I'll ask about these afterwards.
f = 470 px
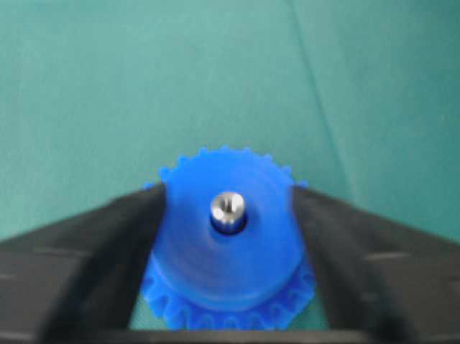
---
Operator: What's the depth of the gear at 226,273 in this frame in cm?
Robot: 16.2 cm
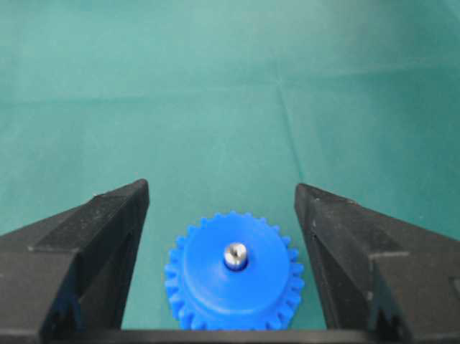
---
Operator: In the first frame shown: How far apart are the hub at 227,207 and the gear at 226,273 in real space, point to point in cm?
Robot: 2.3 cm
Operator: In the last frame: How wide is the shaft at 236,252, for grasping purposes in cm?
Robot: 1.3 cm
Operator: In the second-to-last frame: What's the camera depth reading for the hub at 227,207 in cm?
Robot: 16.8 cm
